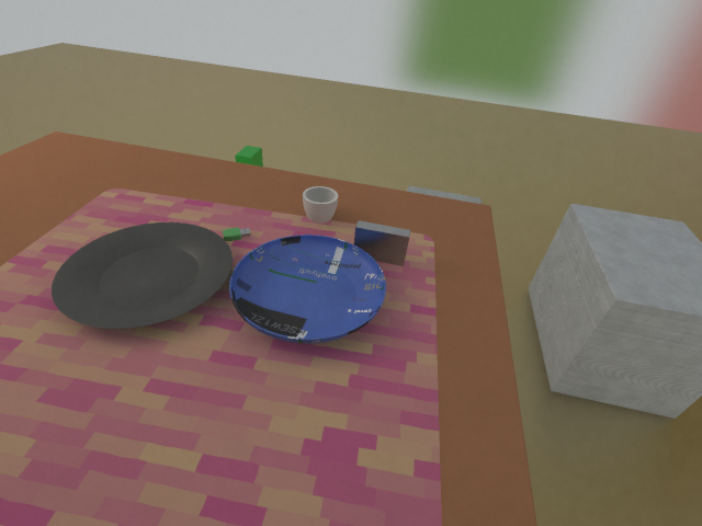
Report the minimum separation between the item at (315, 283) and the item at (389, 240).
5 millimetres
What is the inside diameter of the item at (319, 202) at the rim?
41 millimetres
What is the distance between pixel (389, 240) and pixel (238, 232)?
189 millimetres
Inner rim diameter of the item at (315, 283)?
158 millimetres
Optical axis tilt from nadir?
51 degrees
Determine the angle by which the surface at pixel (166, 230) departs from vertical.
77 degrees
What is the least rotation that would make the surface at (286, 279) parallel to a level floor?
0 degrees
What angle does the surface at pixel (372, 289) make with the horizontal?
27 degrees
